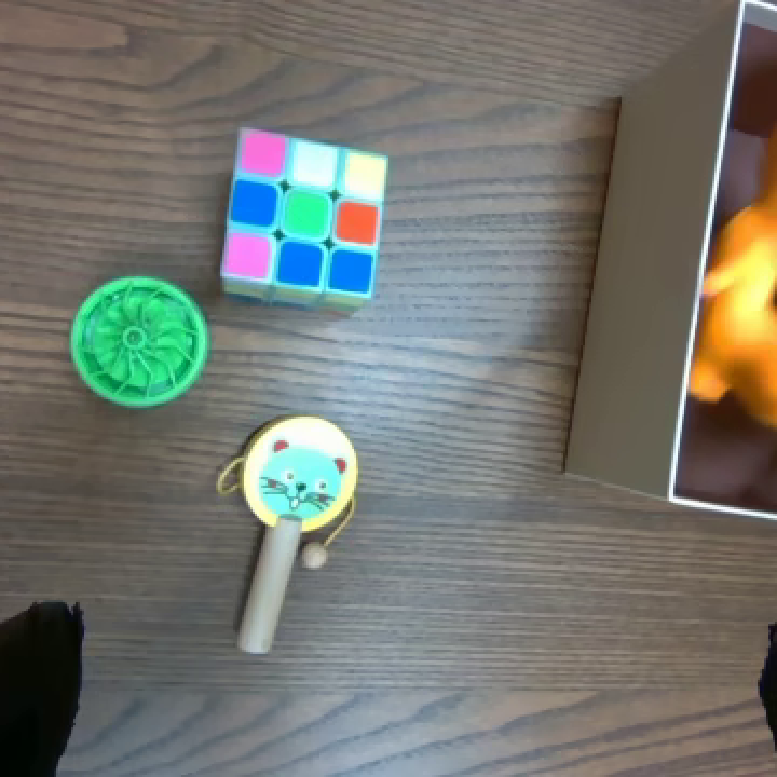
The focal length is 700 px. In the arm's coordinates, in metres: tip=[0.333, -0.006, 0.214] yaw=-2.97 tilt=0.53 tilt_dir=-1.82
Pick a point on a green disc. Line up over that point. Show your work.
Green disc: at (137, 322)
Where the gripper would land: (310, 480)
Gap right in the picture: about -0.069 m
Gap up in the picture: about 0.064 m
Picture right, in the arm's axes = (cos(yaw), sin(yaw)) = (cos(-2.97), sin(-2.97)) = (-0.985, -0.171)
Picture up, in the arm's axes = (-sin(yaw), cos(yaw)) = (0.171, -0.985)
Move = gap right * picture right + gap up * picture up = -0.069 * (-0.985, -0.171) + 0.064 * (0.171, -0.985) = (0.079, -0.051) m
Target = tip + move = (0.333, -0.006) + (0.079, -0.051) = (0.412, -0.057) m
Distance to move = sqrt(0.079^2 + (-0.051)^2) = 0.094 m
Lined up to begin with (within 0.02 m)? 0.094 >= 0.02, so no
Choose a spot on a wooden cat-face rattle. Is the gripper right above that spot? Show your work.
Wooden cat-face rattle: at (301, 471)
Where the gripper would land: (310, 480)
Gap right in the picture: about -0.004 m
Gap up in the picture: about 0.004 m
Picture right, in the arm's axes = (cos(yaw), sin(yaw)) = (cos(-2.97), sin(-2.97)) = (-0.985, -0.171)
Picture up, in the arm's axes = (-sin(yaw), cos(yaw)) = (0.171, -0.985)
Move = gap right * picture right + gap up * picture up = -0.004 * (-0.985, -0.171) + 0.004 * (0.171, -0.985) = (0.005, -0.003) m
Target = tip + move = (0.333, -0.006) + (0.005, -0.003) = (0.338, -0.009) m
Distance to move = sqrt(0.005^2 + (-0.003)^2) = 0.006 m
Lined up (within 0.02 m)? 0.006 < 0.02, so yes
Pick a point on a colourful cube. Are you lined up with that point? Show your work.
Colourful cube: at (305, 212)
Where the gripper would land: (310, 480)
Gap right in the picture: about -0.007 m
Gap up in the picture: about 0.103 m
Picture right, in the arm's axes = (cos(yaw), sin(yaw)) = (cos(-2.97), sin(-2.97)) = (-0.985, -0.171)
Picture up, in the arm's axes = (-sin(yaw), cos(yaw)) = (0.171, -0.985)
Move = gap right * picture right + gap up * picture up = -0.007 * (-0.985, -0.171) + 0.103 * (0.171, -0.985) = (0.025, -0.100) m
Target = tip + move = (0.333, -0.006) + (0.025, -0.100) = (0.358, -0.106) m
Distance to move = sqrt(0.025^2 + (-0.100)^2) = 0.103 m
Lined up (within 0.02 m)? 0.103 >= 0.02, so no
